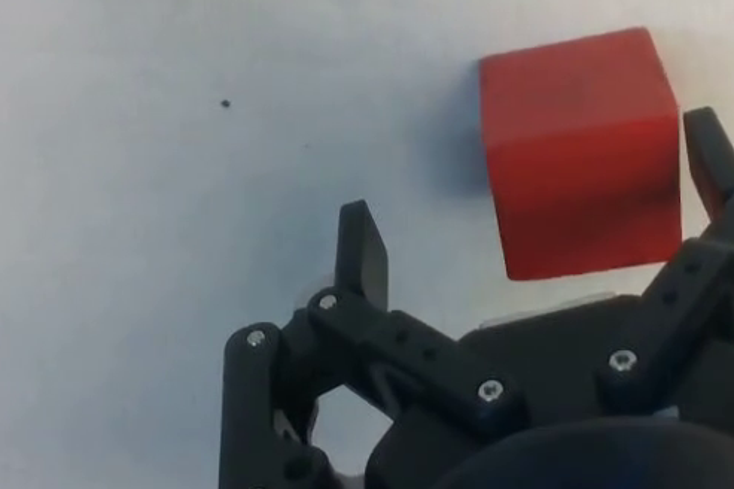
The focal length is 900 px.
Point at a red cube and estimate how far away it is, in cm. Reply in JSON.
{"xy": [579, 114], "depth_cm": 23.1}
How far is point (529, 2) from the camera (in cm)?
25.8
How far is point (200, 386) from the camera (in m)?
0.365
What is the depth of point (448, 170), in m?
0.295
